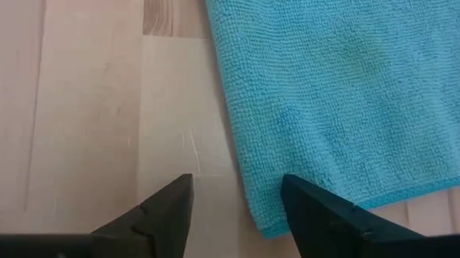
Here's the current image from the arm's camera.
What's the approach distance from the fingertips to the towel @ 340,66? -> around 3.3 centimetres
For alignment with the towel @ 340,66, what lateral step should the arm take? -> right by 5.2 centimetres
Please report the up or down distance, in the wrist camera image, between the gripper's pointing line and the towel @ 340,66. -> up by 4.7 centimetres
